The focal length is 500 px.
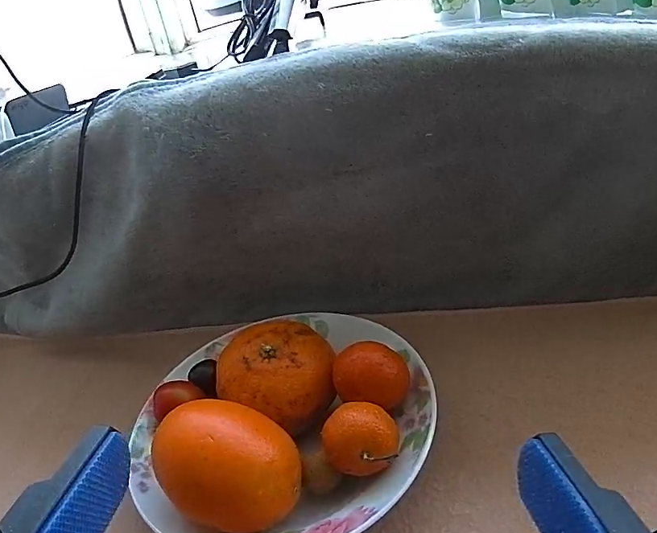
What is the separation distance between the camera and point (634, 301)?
0.954 ft

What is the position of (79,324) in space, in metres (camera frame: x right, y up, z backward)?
(-0.212, -0.047, -0.382)

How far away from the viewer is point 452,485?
9.11 inches

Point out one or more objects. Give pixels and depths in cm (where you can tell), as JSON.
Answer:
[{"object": "red tomato", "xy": [175, 398]}, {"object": "floral white plate", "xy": [411, 461], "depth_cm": 22.0}, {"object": "grey blanket", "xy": [398, 167], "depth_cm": 27.3}]

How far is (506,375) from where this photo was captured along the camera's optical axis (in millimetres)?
279

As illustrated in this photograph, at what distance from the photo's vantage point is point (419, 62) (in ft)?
0.795

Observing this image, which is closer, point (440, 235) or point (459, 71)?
point (459, 71)

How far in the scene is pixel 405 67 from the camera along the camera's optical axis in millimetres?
244

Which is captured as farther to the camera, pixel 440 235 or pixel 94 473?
pixel 440 235

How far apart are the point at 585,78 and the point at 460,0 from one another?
0.651ft

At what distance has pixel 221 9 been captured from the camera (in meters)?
0.513

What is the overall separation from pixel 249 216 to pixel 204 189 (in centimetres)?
3.2

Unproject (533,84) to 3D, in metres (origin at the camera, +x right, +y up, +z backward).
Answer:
(0.107, 0.097, -0.231)

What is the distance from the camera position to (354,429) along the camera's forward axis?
0.221m

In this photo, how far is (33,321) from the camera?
41.6cm

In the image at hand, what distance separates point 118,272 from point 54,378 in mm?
139

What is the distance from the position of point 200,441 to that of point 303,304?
15.2 centimetres

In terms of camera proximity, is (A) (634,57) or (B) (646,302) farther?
(B) (646,302)
